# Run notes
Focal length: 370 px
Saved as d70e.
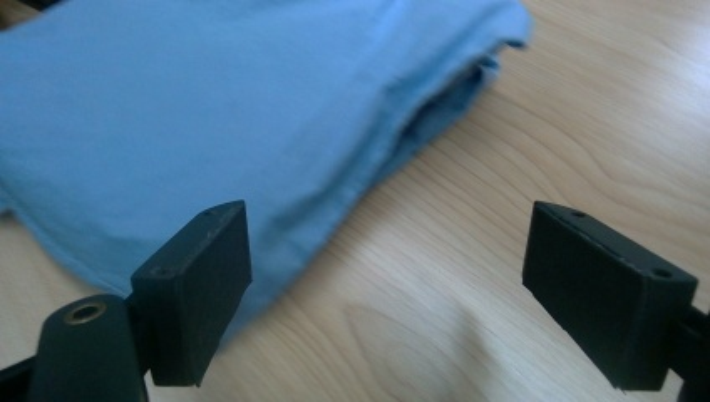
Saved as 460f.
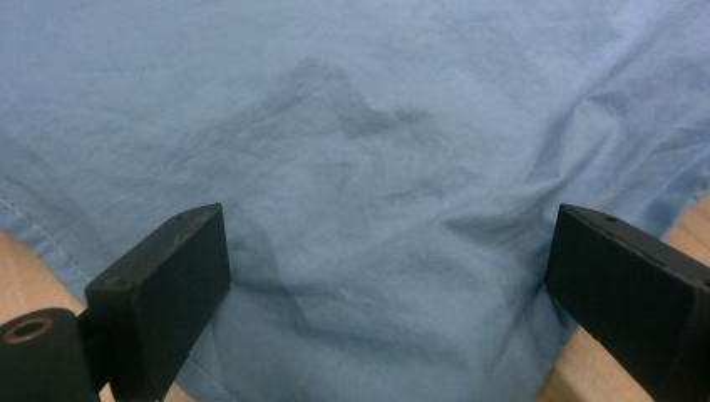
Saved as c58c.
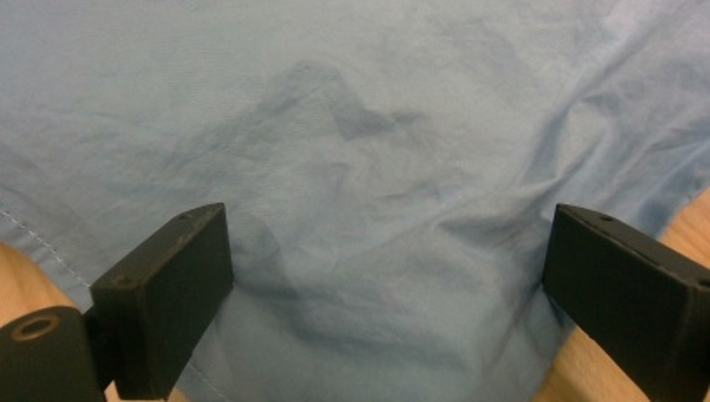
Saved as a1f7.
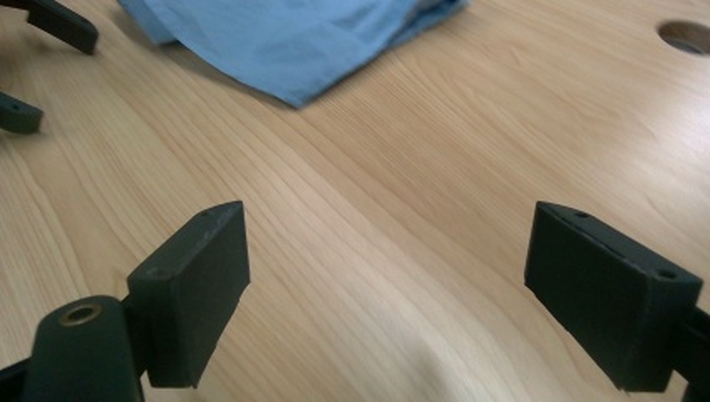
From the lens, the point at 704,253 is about 182mm away.
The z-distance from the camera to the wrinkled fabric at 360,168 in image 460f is 118mm.
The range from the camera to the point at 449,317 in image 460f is 95mm.
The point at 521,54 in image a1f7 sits 273mm from the camera.
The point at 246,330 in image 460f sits 95mm from the camera.
